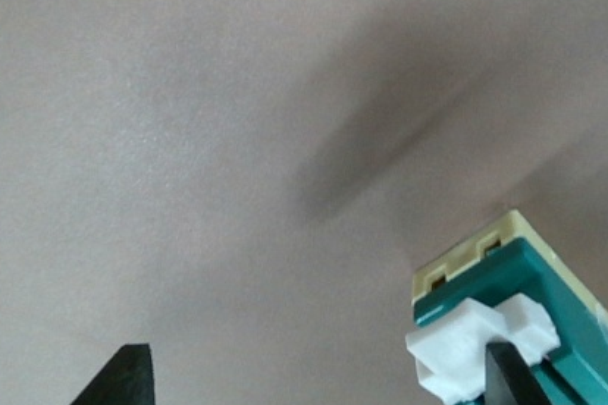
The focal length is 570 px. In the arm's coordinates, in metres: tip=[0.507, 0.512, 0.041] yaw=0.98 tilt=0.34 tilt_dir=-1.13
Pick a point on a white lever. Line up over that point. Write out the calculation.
White lever: at (472, 345)
Spot straight below the gripper: (346, 265)
Gap right in the picture ≈ 0.043 m
Gap up in the picture ≈ 0.012 m, ignoring height (the point only appears below the landing spot because of the viewpoint)
Picture right, in the arm's axes = (cos(yaw), sin(yaw)) = (cos(0.98), sin(0.98)) = (0.557, 0.830)
Picture up, in the arm's axes = (-sin(yaw), cos(yaw)) = (-0.830, 0.557)
Move = gap right × picture right + gap up × picture up = 0.043 × (0.557, 0.830) + 0.012 × (-0.830, 0.557) = (0.014, 0.042) m
Target = tip + move = (0.507, 0.512) + (0.014, 0.042) = (0.521, 0.554) m
Distance to move = √(0.014² + 0.042²) = 0.044 m
Lined up before moving (within 0.02 m)? 0.044 ≥ 0.02, so no
